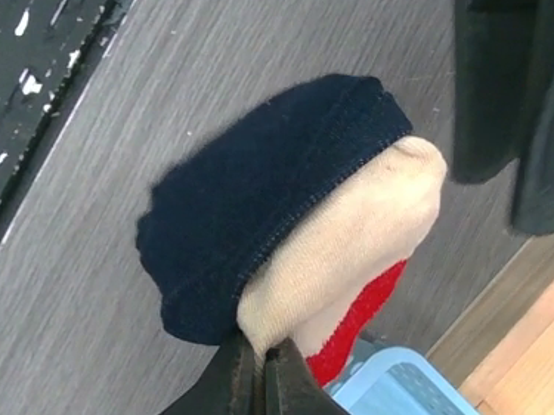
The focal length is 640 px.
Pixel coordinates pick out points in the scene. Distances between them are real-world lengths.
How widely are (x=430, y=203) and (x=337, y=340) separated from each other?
4.1 cm

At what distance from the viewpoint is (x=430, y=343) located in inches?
15.04

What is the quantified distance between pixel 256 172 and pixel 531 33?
12.2 centimetres

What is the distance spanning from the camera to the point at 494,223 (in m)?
0.39

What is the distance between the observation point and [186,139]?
35.0 centimetres

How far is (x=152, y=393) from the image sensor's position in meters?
0.35

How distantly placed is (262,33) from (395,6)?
0.08 metres

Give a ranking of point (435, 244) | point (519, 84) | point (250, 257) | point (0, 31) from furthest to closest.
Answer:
point (435, 244)
point (0, 31)
point (519, 84)
point (250, 257)

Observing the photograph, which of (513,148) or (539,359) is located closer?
(513,148)

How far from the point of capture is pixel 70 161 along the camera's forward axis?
337 millimetres

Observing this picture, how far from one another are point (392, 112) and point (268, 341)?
0.06m

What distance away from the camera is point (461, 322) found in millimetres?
378

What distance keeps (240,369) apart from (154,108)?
0.25 metres

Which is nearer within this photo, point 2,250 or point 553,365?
point 2,250

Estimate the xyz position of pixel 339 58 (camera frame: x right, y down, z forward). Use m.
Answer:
(0.035, -0.082, 0.367)

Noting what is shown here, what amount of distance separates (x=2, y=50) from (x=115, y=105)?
6.1 centimetres

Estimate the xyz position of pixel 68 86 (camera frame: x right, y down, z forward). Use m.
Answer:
(-0.108, -0.062, 0.338)

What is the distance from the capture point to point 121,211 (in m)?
0.34

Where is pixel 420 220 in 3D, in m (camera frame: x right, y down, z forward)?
(0.032, 0.003, 0.142)

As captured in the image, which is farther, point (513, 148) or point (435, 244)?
point (435, 244)

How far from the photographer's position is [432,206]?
0.14 metres

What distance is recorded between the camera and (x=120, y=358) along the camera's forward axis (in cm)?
34.3

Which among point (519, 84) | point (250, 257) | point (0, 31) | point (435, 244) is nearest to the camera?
point (250, 257)
